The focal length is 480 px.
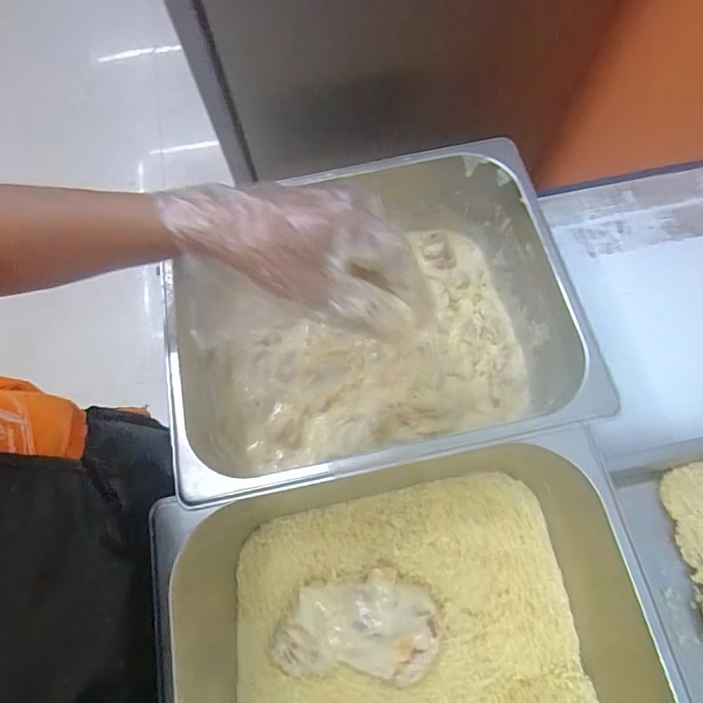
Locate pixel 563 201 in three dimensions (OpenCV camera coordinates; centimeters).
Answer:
(25.3, -17.9, 57.4)

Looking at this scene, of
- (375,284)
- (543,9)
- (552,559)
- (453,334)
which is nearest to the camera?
(375,284)

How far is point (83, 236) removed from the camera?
0.310 meters

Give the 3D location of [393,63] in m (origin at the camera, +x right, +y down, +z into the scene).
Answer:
(0.090, -0.616, 1.031)

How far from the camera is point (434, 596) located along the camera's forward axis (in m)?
0.417

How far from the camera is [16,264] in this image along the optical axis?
0.323 m

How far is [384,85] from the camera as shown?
41.77 inches

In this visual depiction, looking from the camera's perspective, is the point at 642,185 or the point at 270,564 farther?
the point at 642,185

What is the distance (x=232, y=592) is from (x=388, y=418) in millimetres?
207

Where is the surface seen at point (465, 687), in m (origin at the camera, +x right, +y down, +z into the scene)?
(0.094, 0.278, 0.397)

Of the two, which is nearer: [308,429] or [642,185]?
[308,429]

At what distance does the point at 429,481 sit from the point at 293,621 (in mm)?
168

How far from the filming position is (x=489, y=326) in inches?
18.55

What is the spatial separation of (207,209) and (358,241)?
0.090 metres

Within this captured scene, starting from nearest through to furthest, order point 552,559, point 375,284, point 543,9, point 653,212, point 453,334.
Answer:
point 375,284 < point 552,559 < point 453,334 < point 653,212 < point 543,9

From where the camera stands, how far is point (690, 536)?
43.1 cm

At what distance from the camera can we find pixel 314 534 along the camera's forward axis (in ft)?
1.458

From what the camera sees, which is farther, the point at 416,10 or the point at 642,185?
the point at 416,10

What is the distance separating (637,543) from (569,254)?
30.5 centimetres

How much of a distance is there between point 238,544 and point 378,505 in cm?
13.4

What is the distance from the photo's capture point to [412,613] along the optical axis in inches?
15.95

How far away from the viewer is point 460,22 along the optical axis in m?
0.884

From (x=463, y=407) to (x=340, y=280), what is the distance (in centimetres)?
22.0
